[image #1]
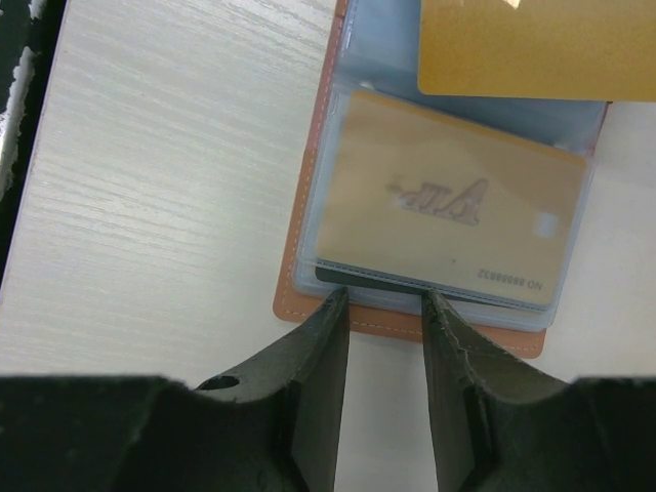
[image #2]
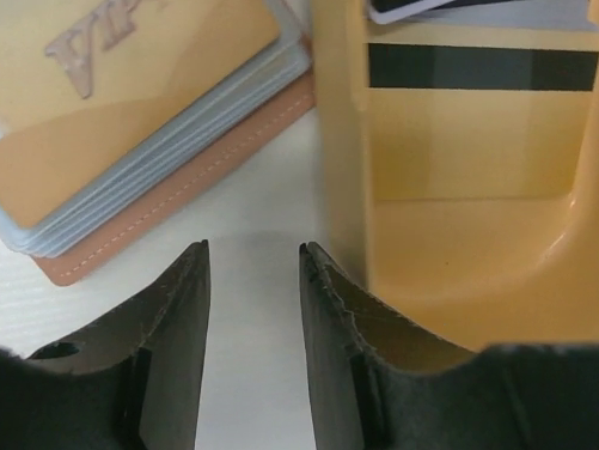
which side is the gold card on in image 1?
right
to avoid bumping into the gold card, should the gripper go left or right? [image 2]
right
